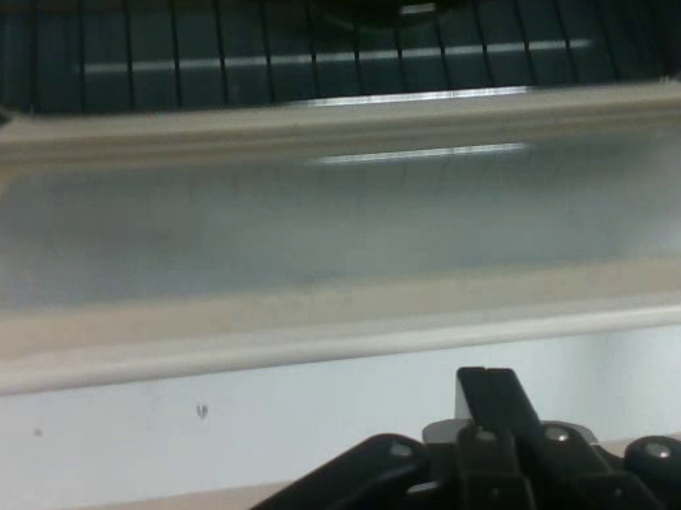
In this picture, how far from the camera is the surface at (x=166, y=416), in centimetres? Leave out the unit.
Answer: 39
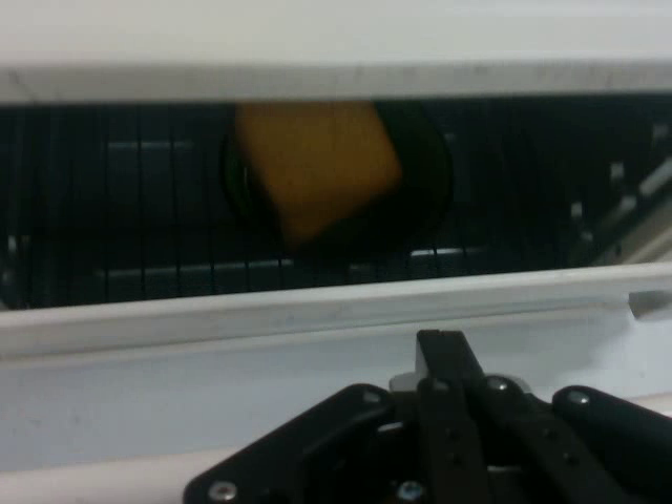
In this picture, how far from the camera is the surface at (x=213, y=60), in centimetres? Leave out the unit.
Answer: 19
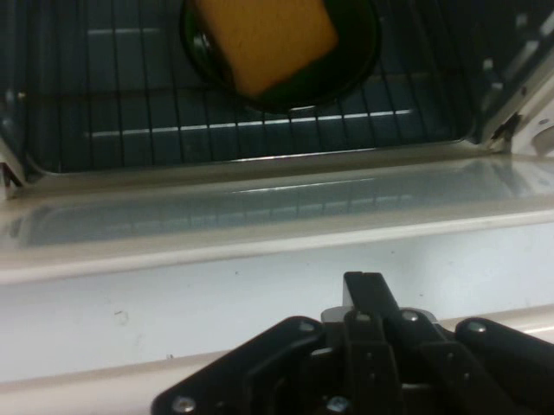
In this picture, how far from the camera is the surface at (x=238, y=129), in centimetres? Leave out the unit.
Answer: 46
